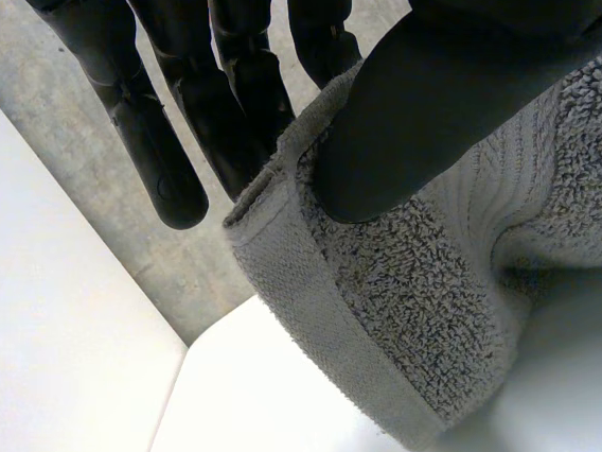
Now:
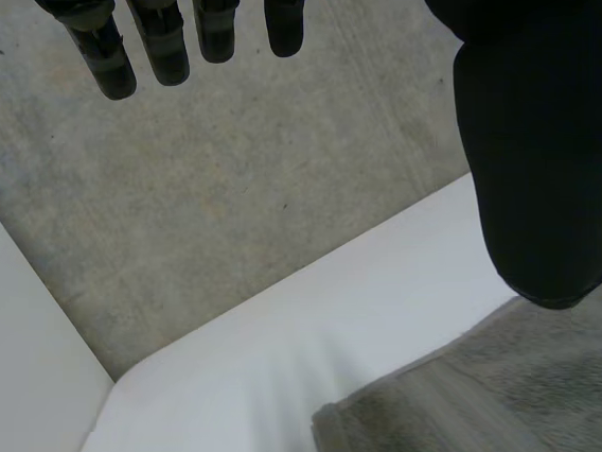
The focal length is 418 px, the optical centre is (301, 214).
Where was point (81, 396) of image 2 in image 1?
[161, 355]
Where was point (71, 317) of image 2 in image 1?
[143, 289]
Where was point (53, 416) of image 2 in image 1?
[142, 368]
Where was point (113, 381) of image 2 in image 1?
[187, 346]
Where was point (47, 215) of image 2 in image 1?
[113, 195]
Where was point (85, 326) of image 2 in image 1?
[156, 297]
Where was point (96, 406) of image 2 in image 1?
[176, 365]
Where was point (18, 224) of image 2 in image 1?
[89, 206]
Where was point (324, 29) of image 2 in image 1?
out of view
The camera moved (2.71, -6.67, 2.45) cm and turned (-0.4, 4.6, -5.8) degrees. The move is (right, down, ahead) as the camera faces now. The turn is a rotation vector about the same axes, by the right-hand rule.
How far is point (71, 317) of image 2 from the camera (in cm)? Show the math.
Match in image 1: (143, 289)
Lens distortion: small
With the camera's turn undone = (143, 289) rotated by (0.4, -4.6, 5.8) degrees = (97, 270)
Disparity in y = 270 - 317 = -47 px
Pixels from centre = 270 - 214 = 56 px
Depth = (focal length · move down - pixels from centre · move ahead) / disparity = (418 · (-6.67) - 56 · 2.45) / (-47) = (-2788.06 - 137.2) / (-47) = -2925.26 / (-47) = 62.2 cm
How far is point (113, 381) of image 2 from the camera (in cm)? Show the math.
Match in image 1: (187, 346)
Lens distortion: small
With the camera's turn undone = (187, 346) rotated by (0.4, -4.6, 5.8) degrees = (137, 332)
Disparity in y = 332 - 381 = -49 px
Pixels from centre = 332 - 214 = 118 px
Depth = (focal length · move down - pixels from centre · move ahead) / disparity = (418 · (-6.67) - 118 · 2.45) / (-49) = (-2788.06 - 289.1) / (-49) = -3077.16 / (-49) = 62.8 cm
